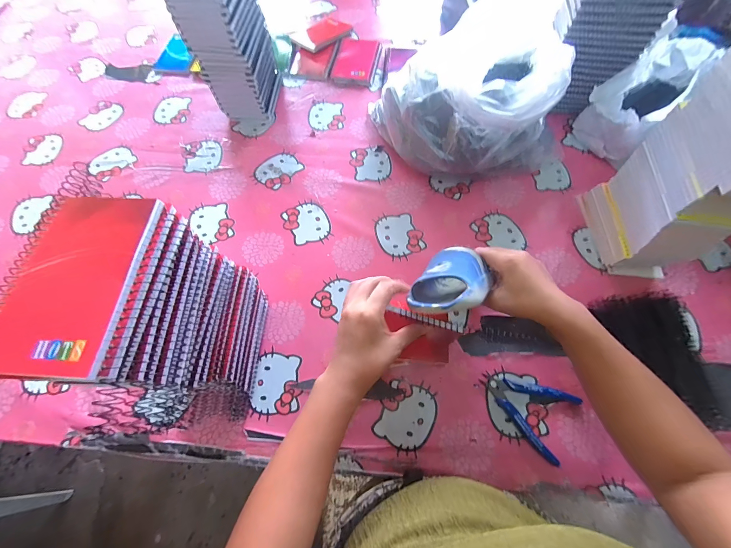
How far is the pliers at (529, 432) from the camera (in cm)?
40.1
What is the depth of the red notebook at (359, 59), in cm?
68.7
